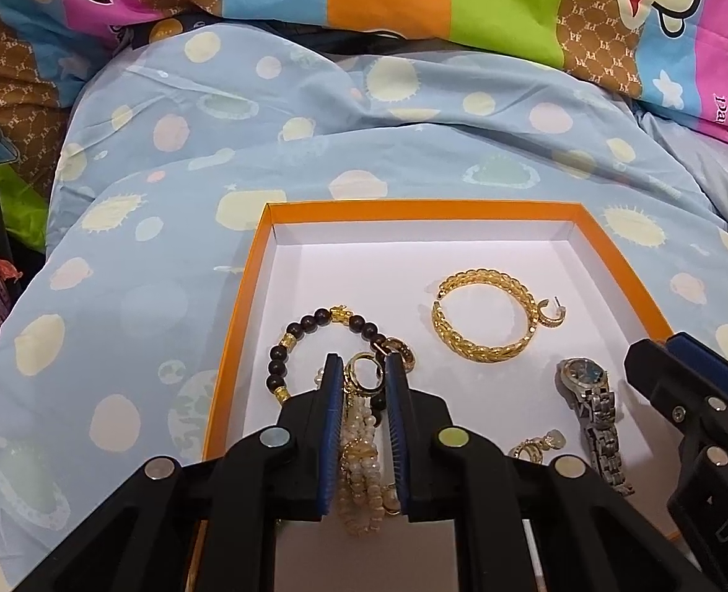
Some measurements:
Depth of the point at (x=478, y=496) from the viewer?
About 6.2 cm
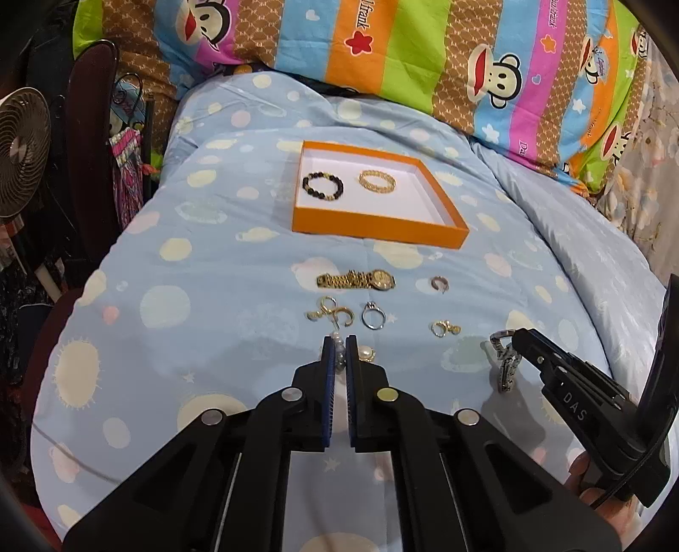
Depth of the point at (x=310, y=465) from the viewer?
About 13.1 cm
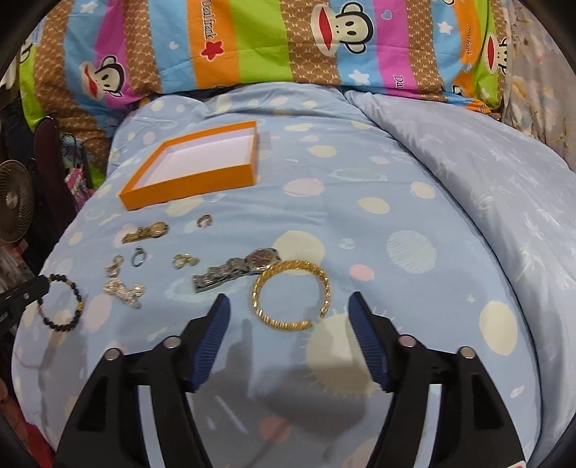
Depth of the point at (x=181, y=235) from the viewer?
About 22.0 cm
